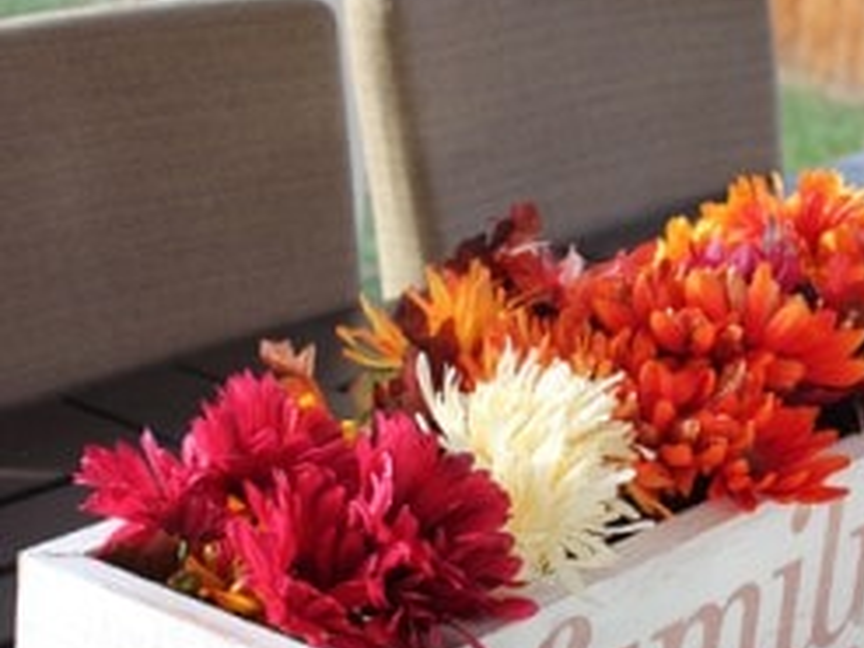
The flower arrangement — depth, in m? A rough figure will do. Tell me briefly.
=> The flower arrangement sits about 1.8 m away.
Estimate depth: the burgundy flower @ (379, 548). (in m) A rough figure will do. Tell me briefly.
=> Maybe 1.6 m.
